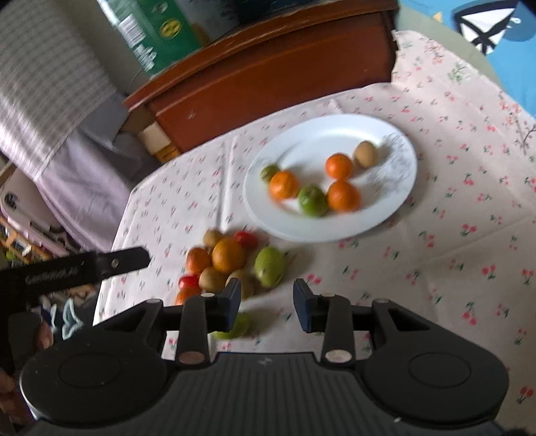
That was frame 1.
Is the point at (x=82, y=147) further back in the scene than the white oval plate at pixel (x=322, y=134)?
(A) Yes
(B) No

A

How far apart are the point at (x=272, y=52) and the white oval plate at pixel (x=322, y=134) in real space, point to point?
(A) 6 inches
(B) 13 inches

A

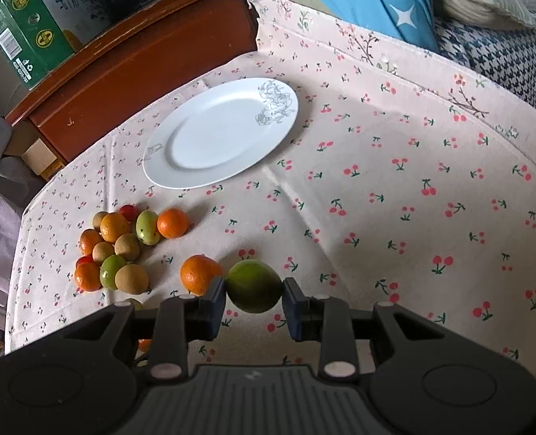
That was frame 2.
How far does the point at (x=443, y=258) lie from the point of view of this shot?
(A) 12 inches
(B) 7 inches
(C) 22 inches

B

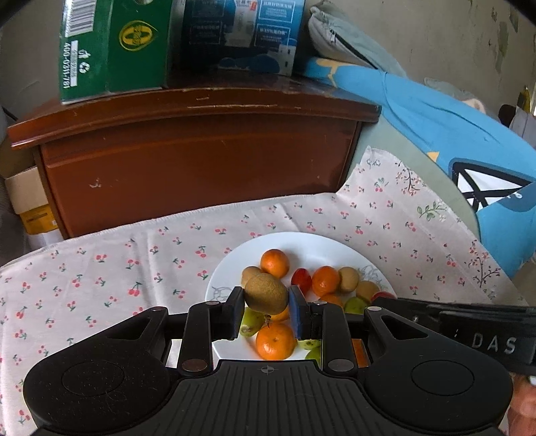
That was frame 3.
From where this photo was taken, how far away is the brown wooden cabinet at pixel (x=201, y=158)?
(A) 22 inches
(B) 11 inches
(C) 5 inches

B

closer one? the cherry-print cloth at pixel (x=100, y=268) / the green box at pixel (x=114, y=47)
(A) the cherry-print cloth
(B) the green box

B

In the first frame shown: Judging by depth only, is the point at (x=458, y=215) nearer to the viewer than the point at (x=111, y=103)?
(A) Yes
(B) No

A

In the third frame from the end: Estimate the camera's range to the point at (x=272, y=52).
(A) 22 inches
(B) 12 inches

B

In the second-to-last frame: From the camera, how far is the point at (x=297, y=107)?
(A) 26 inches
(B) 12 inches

B

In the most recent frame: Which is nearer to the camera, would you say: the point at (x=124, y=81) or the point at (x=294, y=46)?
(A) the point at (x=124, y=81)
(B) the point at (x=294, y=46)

A

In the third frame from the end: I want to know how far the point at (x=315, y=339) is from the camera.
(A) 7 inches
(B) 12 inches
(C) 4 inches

A

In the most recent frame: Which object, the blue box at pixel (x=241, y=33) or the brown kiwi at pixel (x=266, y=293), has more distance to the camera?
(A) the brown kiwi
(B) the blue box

B

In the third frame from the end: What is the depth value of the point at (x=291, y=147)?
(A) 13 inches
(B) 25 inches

A

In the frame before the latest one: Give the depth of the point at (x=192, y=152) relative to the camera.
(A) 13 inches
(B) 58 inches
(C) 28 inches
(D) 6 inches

A

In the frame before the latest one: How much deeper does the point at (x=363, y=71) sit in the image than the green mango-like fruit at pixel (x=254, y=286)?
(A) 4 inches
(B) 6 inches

B

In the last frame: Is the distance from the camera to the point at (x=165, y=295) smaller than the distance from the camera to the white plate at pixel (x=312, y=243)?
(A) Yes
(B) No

A

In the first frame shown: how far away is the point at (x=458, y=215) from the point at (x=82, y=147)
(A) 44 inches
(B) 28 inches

B

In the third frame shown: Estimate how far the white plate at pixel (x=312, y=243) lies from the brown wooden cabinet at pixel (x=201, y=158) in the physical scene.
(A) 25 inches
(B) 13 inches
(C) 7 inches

C

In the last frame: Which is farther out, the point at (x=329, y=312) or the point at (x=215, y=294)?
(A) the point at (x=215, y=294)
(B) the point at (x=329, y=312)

A

